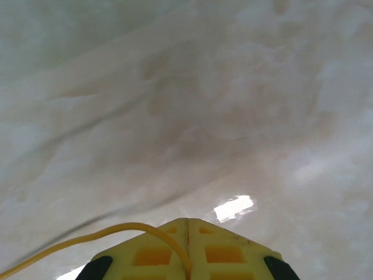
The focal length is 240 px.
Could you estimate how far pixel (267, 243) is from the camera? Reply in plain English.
Looking through the camera, pixel (267, 243) is about 5.2in away.
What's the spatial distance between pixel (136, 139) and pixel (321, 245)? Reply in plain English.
A string stretched from pixel (136, 139) to pixel (321, 245) would measure 4.7in.
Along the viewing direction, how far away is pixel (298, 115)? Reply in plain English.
The distance from the camera to pixel (298, 115) comes out to 4.7in.
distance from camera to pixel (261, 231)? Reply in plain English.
Along the camera's viewing axis, pixel (261, 231) is 5.1in out.
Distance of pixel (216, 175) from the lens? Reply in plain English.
From where the picture was taken, pixel (216, 175) is about 4.8in away.
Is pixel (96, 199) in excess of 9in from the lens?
No.
